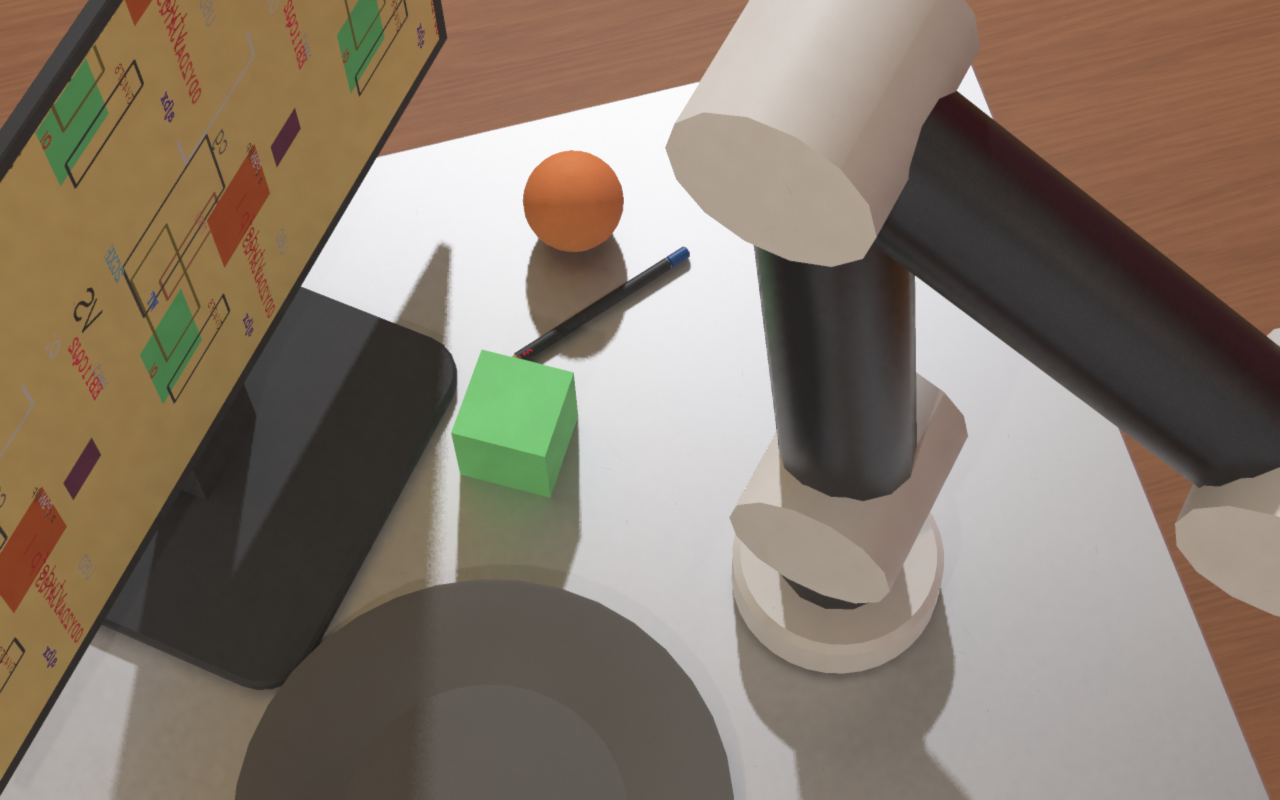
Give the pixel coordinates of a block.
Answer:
(515, 423)

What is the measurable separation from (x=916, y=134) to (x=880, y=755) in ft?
1.46

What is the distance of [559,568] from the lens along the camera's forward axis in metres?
1.19

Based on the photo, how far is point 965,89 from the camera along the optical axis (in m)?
1.32

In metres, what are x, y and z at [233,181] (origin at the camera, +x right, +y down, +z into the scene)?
(-0.191, -0.103, 1.058)

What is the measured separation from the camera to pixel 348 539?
3.905 feet

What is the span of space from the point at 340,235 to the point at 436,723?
0.988ft

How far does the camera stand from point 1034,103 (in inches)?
87.29

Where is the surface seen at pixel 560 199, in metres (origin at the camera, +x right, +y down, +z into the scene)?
(-0.044, -0.110, 1.233)

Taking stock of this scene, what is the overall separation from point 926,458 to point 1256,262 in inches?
46.64

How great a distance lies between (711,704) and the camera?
115.5cm

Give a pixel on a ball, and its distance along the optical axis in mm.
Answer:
[573, 201], 1232 mm

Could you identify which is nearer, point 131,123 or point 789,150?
point 789,150

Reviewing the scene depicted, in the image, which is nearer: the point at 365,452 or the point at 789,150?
the point at 789,150

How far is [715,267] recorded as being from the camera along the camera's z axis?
4.173 ft

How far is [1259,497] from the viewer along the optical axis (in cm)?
85.9

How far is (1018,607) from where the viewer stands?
1.18 m

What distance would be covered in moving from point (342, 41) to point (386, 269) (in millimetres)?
189

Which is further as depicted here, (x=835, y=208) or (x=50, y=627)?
(x=50, y=627)
